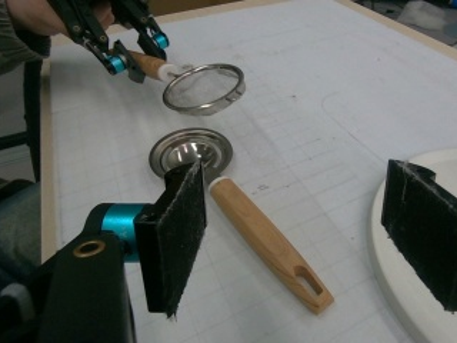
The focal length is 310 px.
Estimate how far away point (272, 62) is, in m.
0.427
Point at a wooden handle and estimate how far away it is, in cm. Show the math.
Position in the image: (267, 242)
Edge pixels: (215, 181), (324, 308)
Apparent size = √((324 - 215)² + (308 - 181)²) = 167 px
Actual size ≈ 12.0 cm
Distance from the camera = focal length × actual size / apparent size = 310 × 12.0 / 167 = 22.3 cm
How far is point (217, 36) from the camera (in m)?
0.491
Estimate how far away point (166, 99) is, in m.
0.255
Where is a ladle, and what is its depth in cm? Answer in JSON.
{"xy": [192, 145], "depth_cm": 29.1}
